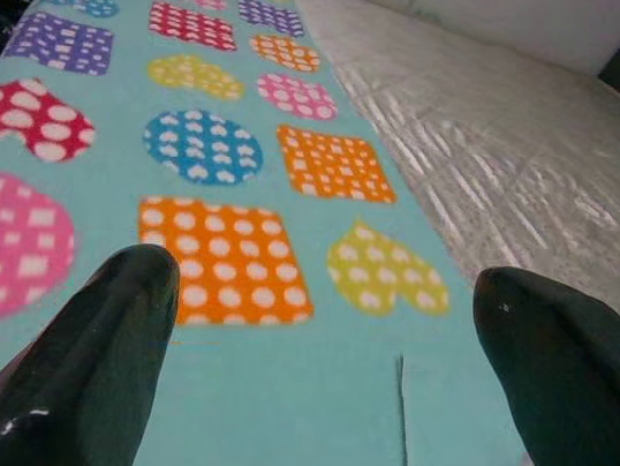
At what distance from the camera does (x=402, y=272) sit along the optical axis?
460mm

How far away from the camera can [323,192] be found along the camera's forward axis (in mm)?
520

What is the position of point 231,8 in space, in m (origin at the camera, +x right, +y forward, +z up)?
(-0.146, 0.876, 0.414)

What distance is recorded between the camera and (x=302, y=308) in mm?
379

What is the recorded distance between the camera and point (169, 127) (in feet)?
1.682

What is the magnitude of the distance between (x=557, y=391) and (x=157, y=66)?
0.634 m

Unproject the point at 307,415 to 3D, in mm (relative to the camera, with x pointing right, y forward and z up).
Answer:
(-2, 307, -121)

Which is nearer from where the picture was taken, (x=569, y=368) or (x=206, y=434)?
(x=569, y=368)

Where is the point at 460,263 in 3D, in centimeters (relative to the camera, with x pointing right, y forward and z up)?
(16.5, 51.8, -3.4)

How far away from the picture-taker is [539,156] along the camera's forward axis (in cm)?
87.5

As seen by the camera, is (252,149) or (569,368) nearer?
(569,368)

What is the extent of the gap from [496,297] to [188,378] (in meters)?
0.248

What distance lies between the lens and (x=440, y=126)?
81.8 cm

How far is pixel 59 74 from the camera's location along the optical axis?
1.689 feet

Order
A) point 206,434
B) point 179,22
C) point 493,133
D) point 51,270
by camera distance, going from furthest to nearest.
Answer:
point 493,133
point 179,22
point 51,270
point 206,434

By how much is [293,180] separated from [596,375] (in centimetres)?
46.3

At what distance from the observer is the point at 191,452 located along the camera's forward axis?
264mm

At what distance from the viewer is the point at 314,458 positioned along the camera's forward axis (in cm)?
28.5

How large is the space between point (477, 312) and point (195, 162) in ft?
1.372

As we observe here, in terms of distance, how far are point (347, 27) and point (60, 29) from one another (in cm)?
67.5

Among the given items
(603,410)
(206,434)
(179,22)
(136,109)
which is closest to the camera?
(603,410)

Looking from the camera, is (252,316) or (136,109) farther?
(136,109)

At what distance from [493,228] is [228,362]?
0.420m
